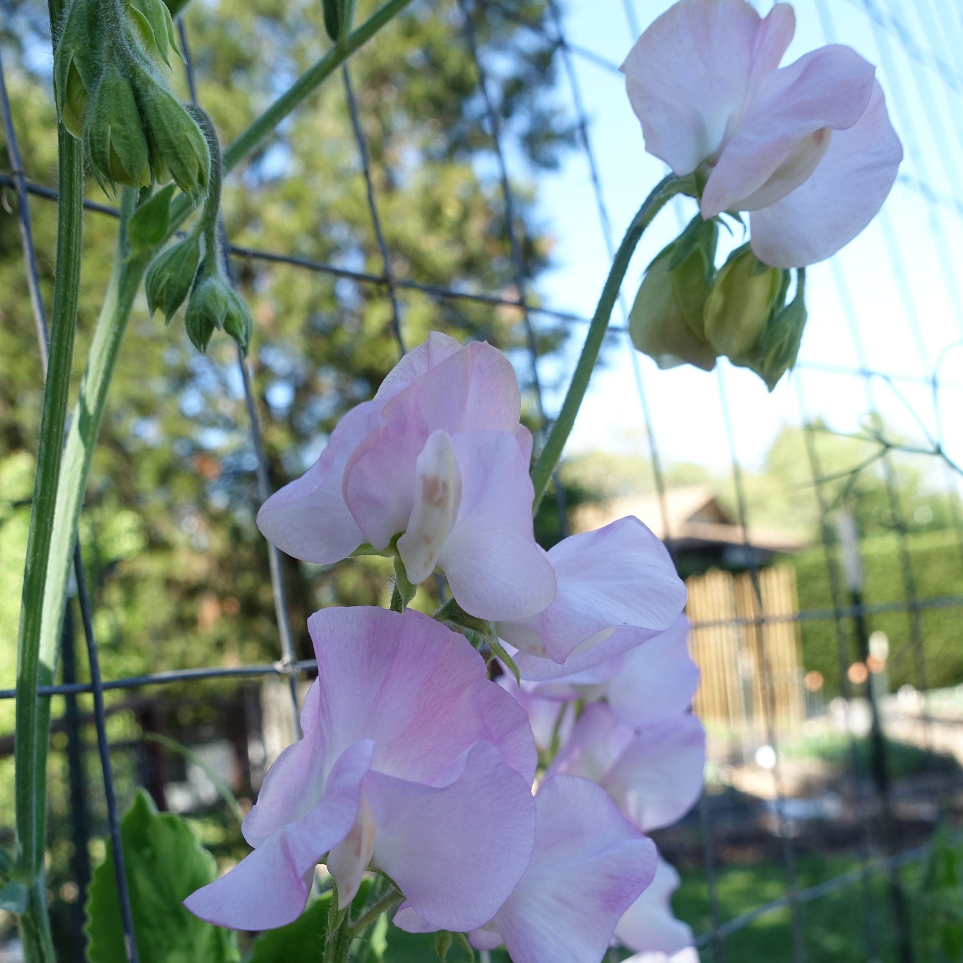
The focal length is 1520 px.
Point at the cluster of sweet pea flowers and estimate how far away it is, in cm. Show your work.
Position in the image: (441, 700)
Edge pixels: (431, 334), (518, 960)
Size in the image = sqrt((518 - 431)**2 + (960 - 334)**2) = 632 px
Physical size ~ 8.7 cm
Distance from the camera = focal length * physical size / size in the image = 1520 * 8.7 / 632 = 20.9 cm
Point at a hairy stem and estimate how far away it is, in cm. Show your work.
Position in the image: (598, 336)
Edge pixels: (535, 510), (670, 174)
Size in the image = sqrt((670 - 535)**2 + (510 - 174)**2) = 362 px
Physical size ~ 6.1 cm
Distance from the camera = focal length * physical size / size in the image = 1520 * 6.1 / 362 = 25.6 cm
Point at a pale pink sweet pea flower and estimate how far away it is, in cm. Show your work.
Position in the image: (390, 780)
Edge pixels: (269, 928), (483, 659)
Size in the image = sqrt((483 - 269)**2 + (928 - 659)**2) = 344 px
Physical size ~ 4.6 cm
Distance from the camera = focal length * physical size / size in the image = 1520 * 4.6 / 344 = 20.3 cm
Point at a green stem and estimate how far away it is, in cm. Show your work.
Position in the image: (42, 508)
Edge pixels: (21, 872), (55, 9)
Size in the image = sqrt((55 - 21)**2 + (872 - 9)**2) = 864 px
Physical size ~ 14.9 cm
Distance from the camera = focal length * physical size / size in the image = 1520 * 14.9 / 864 = 26.2 cm
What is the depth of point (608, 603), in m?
0.21
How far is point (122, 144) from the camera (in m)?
0.21
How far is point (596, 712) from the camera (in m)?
0.31
